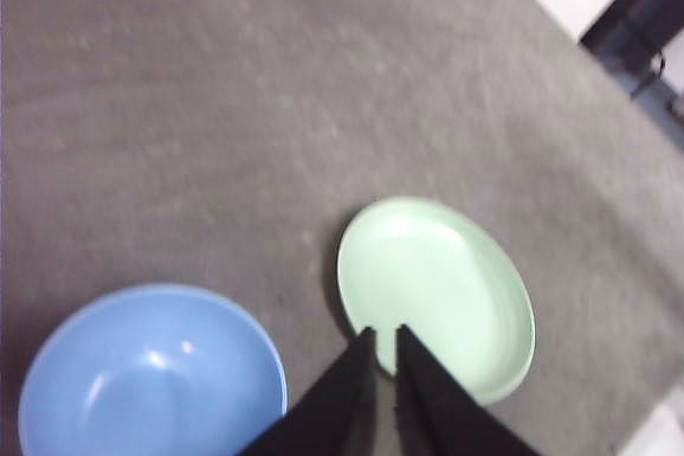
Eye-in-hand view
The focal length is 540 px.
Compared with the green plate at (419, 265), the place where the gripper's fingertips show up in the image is lower.
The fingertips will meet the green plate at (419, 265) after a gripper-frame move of 3 cm right, 16 cm down and 36 cm forward.
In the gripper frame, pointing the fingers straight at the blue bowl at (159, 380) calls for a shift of 15 cm left and 16 cm down.
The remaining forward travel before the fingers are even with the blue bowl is 19 cm.
